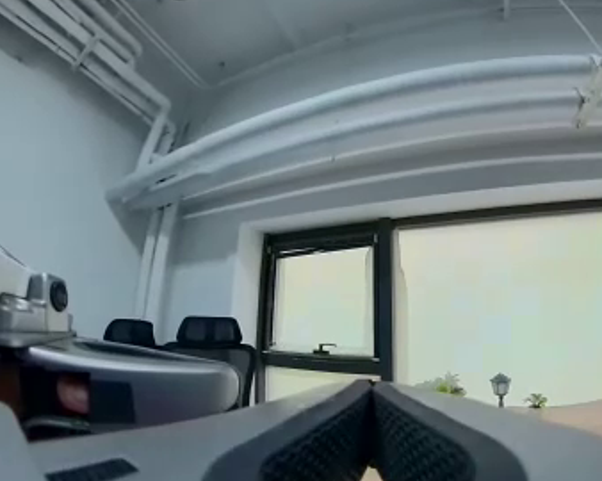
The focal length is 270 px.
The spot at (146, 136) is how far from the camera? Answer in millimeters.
2379

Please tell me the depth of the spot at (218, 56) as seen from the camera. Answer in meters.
2.174

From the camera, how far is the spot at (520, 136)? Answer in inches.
38.3

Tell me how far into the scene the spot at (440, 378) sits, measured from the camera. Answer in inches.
34.2

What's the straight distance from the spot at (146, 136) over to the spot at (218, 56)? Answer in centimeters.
95.1

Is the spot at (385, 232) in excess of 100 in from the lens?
no

